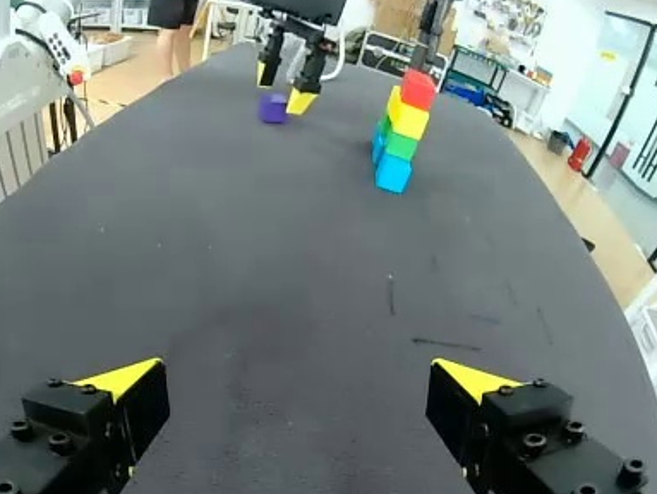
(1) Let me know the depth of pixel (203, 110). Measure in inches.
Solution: 16.9in
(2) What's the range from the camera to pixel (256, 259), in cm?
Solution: 26.0cm
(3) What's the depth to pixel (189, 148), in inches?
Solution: 13.9in
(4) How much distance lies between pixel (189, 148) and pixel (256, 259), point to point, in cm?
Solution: 17.4cm
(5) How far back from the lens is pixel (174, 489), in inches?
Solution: 5.2in
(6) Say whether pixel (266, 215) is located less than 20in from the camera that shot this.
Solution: Yes
